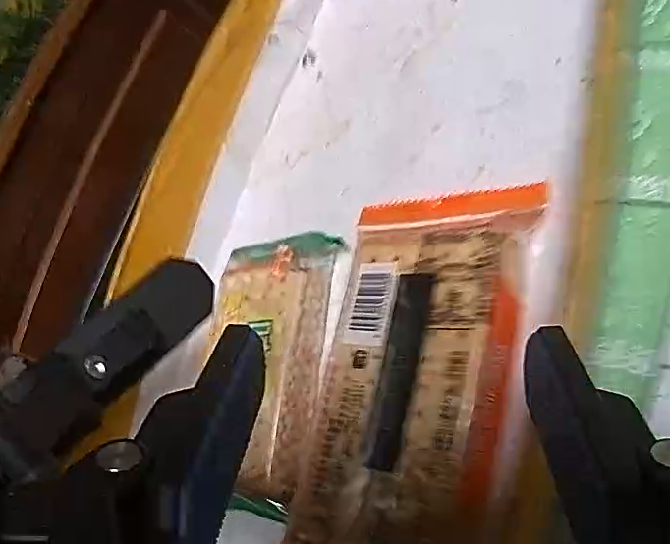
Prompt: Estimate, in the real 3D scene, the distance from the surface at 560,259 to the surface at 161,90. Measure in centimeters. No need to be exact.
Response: 101

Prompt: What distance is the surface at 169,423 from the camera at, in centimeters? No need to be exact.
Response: 9

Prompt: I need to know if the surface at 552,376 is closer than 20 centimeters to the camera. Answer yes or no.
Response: Yes.

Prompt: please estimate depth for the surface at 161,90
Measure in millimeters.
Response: 1046

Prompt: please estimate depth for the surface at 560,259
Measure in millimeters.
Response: 167

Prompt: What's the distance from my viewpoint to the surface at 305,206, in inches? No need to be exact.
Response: 10

